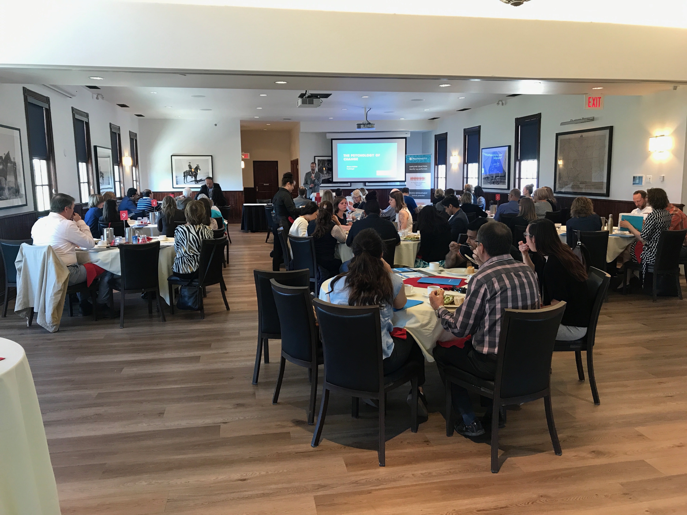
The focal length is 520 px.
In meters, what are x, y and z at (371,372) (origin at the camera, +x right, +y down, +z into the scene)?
(0.15, 0.62, 2.78)

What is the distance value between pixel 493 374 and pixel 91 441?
2.39 metres

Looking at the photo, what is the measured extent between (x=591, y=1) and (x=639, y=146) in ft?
11.4

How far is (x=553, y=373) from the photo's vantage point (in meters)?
4.12

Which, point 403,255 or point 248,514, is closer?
point 248,514

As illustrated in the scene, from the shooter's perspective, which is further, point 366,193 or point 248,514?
point 366,193

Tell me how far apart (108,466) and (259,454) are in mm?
817

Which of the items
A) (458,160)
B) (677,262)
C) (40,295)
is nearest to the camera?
(40,295)

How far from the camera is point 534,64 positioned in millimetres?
6242

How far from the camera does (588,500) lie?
249 centimetres

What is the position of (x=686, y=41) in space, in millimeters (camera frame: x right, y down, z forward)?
(4321, -2724, 6496)

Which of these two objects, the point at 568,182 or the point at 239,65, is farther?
the point at 568,182

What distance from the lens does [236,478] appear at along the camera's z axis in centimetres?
270

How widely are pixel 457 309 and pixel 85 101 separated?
10.0 m

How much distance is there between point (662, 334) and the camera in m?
5.00

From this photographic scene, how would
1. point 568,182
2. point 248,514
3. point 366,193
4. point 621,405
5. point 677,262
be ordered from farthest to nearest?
1. point 366,193
2. point 568,182
3. point 677,262
4. point 621,405
5. point 248,514

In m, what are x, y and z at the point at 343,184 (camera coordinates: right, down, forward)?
(-0.01, -2.53, 17.92)

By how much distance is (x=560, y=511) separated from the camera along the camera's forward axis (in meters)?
2.41

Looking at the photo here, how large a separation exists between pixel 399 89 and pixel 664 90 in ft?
14.4

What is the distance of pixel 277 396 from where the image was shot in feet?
11.8

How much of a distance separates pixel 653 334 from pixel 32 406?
17.0 feet

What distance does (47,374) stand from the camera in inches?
163

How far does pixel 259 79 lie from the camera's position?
6160mm
